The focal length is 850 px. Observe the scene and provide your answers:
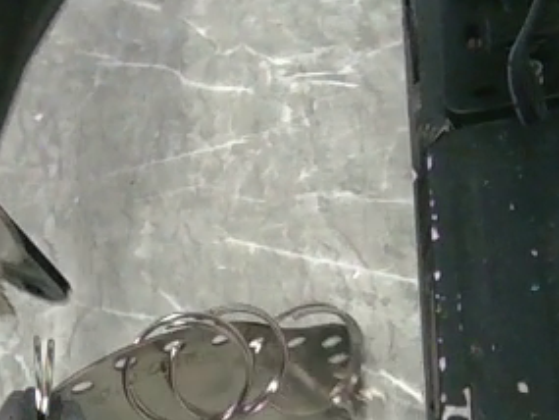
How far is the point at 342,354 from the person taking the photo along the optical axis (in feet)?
1.19

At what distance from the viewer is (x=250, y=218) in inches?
16.41

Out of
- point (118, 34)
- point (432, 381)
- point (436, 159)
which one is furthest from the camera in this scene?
point (118, 34)

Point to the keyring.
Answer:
(197, 371)

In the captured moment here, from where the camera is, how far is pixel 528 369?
0.34 m

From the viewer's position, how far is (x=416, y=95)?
434mm

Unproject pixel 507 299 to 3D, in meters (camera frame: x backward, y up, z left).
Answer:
(-0.359, -0.036, -0.087)

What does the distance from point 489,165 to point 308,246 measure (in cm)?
8.2

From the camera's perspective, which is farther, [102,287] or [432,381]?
[102,287]

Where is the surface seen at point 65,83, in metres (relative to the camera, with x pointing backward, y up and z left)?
(-0.518, 0.078, 0.131)

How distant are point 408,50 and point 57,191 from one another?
195 millimetres

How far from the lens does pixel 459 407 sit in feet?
1.11

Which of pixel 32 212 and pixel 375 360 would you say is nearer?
pixel 375 360

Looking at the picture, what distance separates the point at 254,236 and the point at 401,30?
0.13 m

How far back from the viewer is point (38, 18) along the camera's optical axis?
170 mm

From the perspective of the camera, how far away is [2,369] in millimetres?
403

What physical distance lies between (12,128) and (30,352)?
0.537 ft

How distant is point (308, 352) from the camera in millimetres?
368
